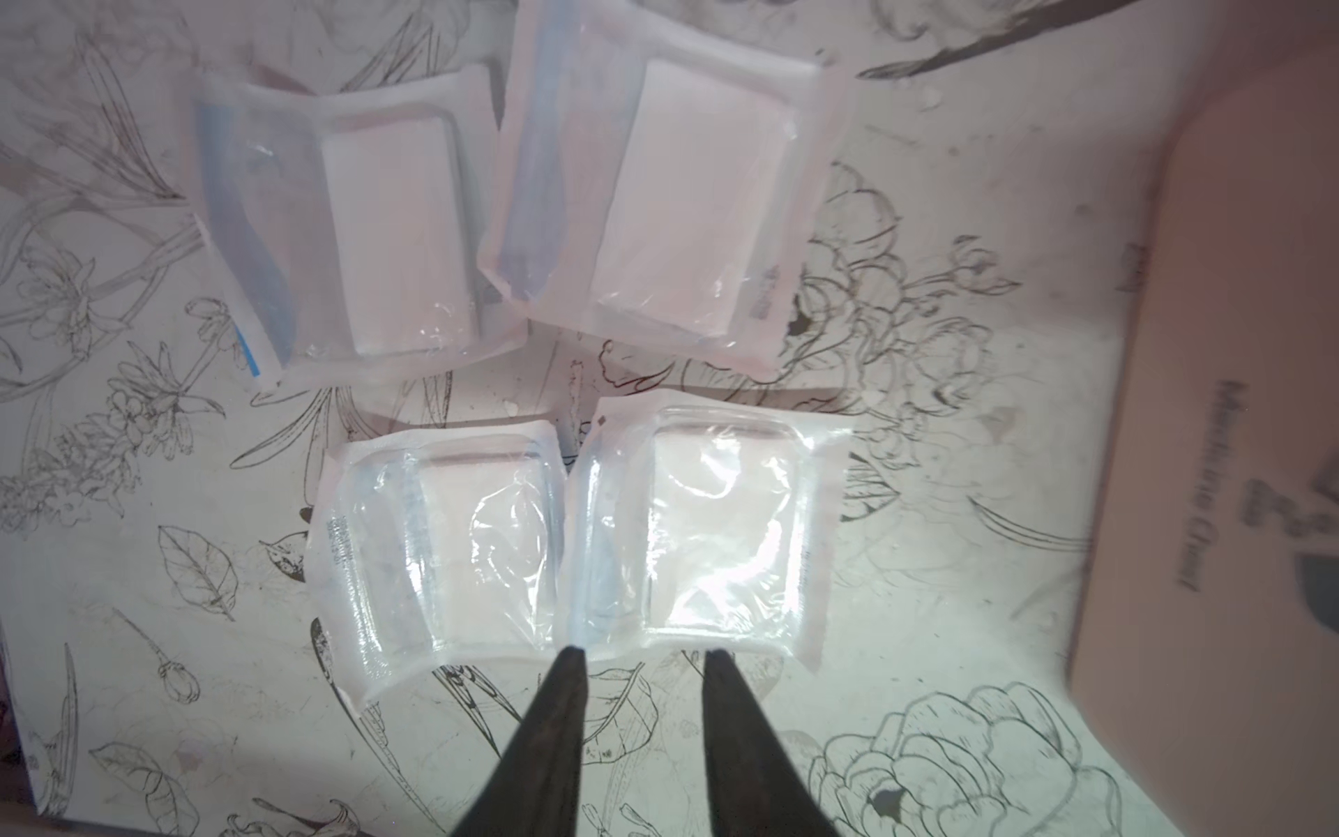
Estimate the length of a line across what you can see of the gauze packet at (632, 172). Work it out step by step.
Actual size: about 10.2 cm
Endpoints: (500, 138), (813, 219)
Size in the image = sqrt((813 - 500)^2 + (219 - 138)^2) = 323 px
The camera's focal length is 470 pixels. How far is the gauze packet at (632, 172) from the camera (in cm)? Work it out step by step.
Depth = focal length * actual size / size in the image = 470 * 10.2 / 323 = 14.8 cm
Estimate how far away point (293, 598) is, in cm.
21.0
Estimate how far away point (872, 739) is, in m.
0.192
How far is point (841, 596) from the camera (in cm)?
18.1
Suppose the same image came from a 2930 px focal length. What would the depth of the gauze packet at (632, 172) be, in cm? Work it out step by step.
Depth = focal length * actual size / size in the image = 2930 * 10.2 / 323 = 92.5 cm
